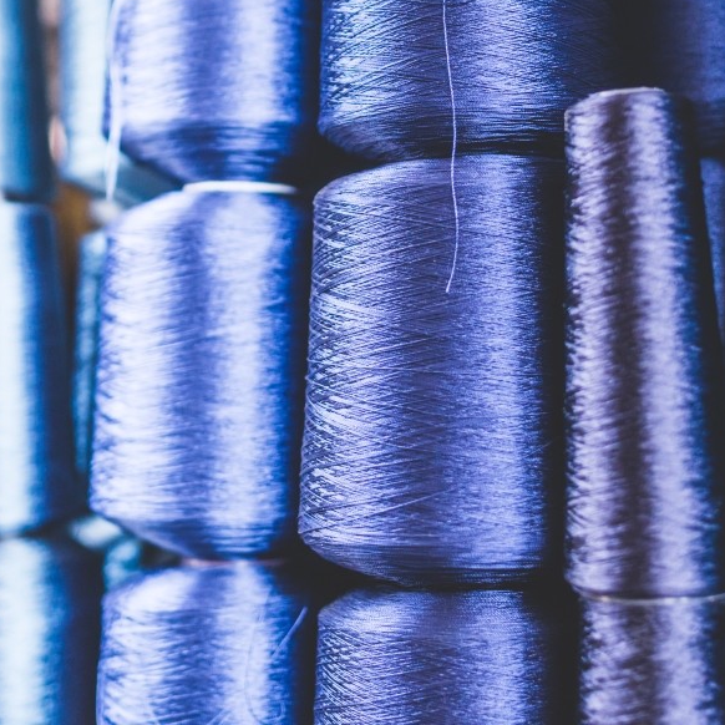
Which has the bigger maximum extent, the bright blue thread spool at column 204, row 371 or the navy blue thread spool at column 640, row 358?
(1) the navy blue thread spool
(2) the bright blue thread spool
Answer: 1
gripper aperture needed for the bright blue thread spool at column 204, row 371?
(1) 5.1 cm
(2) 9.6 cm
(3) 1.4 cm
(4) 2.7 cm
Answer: 2
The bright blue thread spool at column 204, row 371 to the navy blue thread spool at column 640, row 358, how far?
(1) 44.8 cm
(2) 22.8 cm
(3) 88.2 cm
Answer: 2
